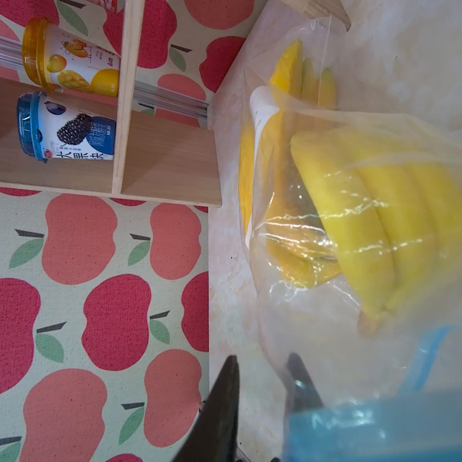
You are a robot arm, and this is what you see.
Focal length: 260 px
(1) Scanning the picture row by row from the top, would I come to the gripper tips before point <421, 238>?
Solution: No.
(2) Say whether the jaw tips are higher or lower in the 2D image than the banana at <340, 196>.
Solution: The jaw tips are lower in the 2D image.
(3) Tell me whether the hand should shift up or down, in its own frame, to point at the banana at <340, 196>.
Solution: In gripper coordinates, the vertical direction toward the banana at <340, 196> is up.
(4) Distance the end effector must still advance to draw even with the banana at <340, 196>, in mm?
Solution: It's 71 millimetres.
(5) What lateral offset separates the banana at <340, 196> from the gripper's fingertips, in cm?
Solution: Roughly 4.4 centimetres to the right for the banana at <340, 196>.
